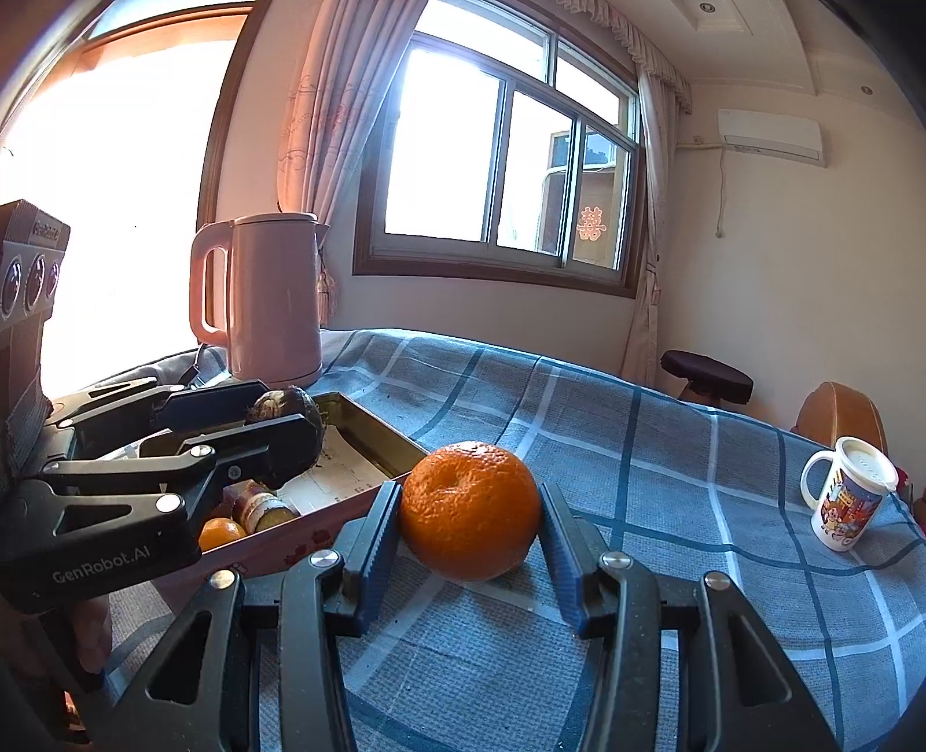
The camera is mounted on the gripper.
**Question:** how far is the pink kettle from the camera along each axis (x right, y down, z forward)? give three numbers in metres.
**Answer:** -0.248, -0.073, 0.400

